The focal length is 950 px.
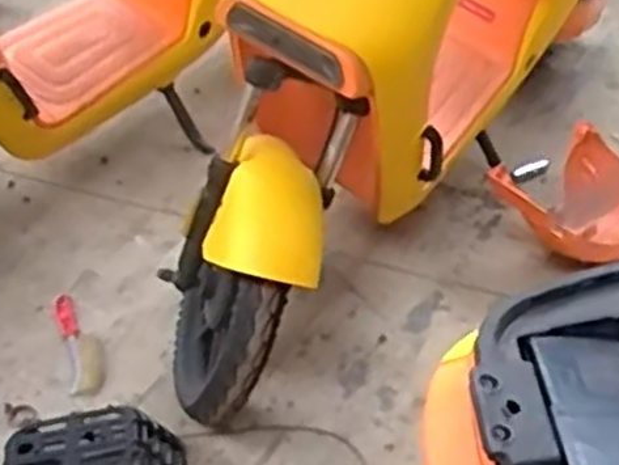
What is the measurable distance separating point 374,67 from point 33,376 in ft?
2.509

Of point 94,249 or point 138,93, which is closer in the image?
point 94,249

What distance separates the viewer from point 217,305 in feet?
4.447

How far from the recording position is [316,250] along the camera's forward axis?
4.001 feet

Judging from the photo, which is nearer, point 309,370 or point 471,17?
point 309,370

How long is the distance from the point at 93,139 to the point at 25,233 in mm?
259

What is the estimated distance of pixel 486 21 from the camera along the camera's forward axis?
5.493 feet

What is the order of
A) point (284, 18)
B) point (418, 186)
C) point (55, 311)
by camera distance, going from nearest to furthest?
point (284, 18) → point (418, 186) → point (55, 311)

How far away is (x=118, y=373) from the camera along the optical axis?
149.1cm

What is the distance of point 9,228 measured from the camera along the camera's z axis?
183.5cm

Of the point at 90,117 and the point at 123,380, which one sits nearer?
the point at 123,380

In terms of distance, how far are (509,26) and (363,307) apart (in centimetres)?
56.3

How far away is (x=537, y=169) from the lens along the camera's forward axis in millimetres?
1896

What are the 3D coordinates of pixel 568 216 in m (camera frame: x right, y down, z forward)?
(0.472, -0.028, 1.737)

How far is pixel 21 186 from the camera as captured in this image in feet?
6.421

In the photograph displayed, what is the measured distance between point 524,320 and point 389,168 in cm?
70.0

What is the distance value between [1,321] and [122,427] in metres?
0.468

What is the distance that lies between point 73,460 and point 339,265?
0.634m

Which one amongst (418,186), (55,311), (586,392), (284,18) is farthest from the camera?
(55,311)

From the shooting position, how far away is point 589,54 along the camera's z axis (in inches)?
88.76

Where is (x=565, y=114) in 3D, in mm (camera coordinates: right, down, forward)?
(556, -255, 2074)

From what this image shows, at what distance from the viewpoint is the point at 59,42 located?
1.905 metres

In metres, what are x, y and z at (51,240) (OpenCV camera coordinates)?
(-0.491, 0.015, 1.801)
